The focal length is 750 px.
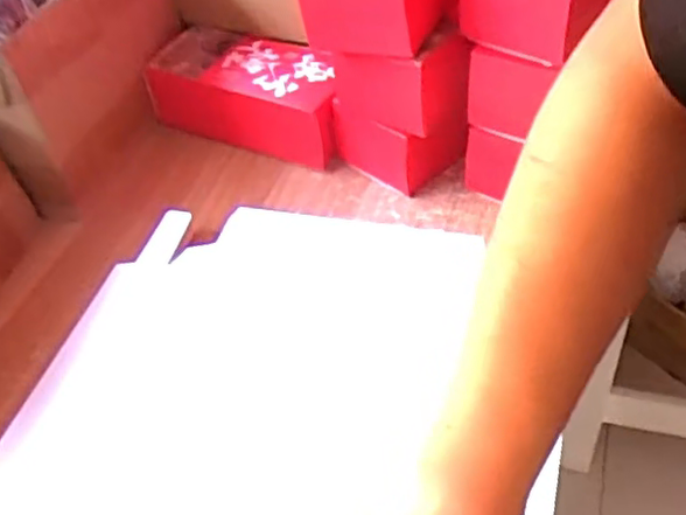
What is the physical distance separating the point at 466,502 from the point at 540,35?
1.156 ft

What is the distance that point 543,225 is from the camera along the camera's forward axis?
312 millimetres

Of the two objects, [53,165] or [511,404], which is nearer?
[511,404]

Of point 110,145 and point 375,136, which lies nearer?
point 375,136

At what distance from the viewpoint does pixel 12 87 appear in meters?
0.59

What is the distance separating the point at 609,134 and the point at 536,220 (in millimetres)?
45

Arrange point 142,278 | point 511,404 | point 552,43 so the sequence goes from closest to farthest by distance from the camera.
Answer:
point 511,404 → point 552,43 → point 142,278

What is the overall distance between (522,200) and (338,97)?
1.130ft

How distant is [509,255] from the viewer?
0.32 metres

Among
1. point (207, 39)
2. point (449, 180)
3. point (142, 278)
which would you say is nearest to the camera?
point (142, 278)

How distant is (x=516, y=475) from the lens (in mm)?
319

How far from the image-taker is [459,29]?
1.932 feet

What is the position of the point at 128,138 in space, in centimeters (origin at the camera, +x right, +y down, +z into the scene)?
(-20.2, -11.2, 73.0)

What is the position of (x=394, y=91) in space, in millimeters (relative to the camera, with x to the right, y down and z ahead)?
(40, -127, 587)

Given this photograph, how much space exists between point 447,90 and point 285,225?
0.554 ft

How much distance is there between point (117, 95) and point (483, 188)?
0.36 metres

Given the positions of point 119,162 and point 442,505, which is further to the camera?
point 119,162

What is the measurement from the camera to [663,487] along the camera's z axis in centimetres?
121.6

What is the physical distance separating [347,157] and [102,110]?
23.4 cm

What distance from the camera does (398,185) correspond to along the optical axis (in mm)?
670

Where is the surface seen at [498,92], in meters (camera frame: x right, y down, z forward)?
(0.120, -0.126, 0.584)

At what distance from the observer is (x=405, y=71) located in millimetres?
568

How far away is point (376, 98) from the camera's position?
606 millimetres
